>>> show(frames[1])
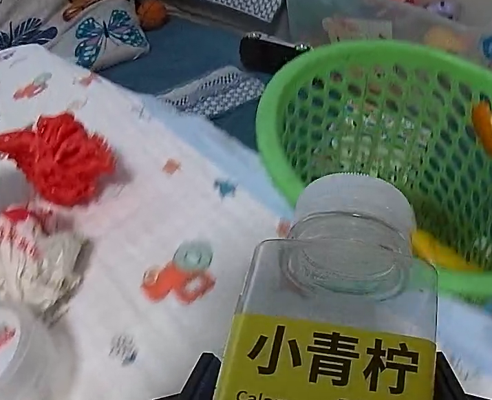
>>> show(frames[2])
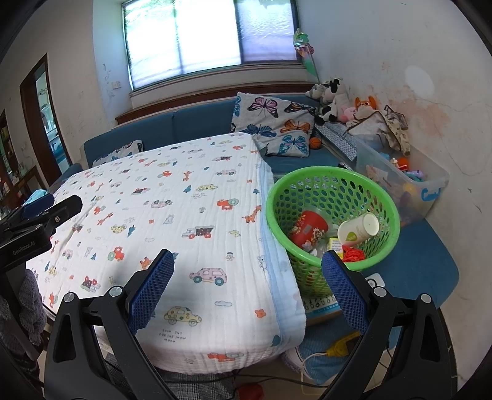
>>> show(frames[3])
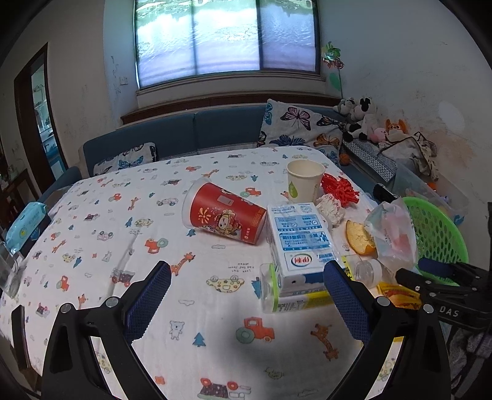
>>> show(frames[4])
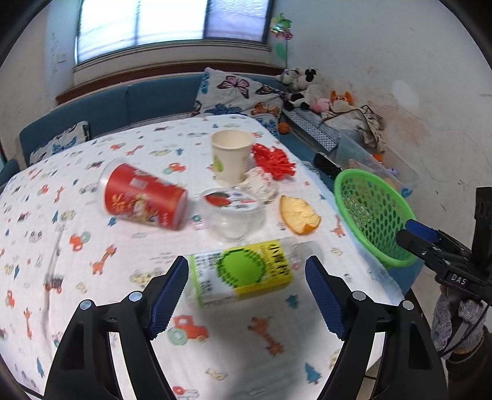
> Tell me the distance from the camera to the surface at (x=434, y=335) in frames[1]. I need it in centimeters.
9.1 centimetres
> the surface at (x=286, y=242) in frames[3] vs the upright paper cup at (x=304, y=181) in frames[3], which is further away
the upright paper cup at (x=304, y=181) in frames[3]
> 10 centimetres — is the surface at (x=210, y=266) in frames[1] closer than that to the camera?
nope
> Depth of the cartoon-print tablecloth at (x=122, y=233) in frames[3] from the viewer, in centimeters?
32.9 centimetres
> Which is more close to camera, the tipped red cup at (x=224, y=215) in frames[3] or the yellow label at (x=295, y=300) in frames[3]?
the yellow label
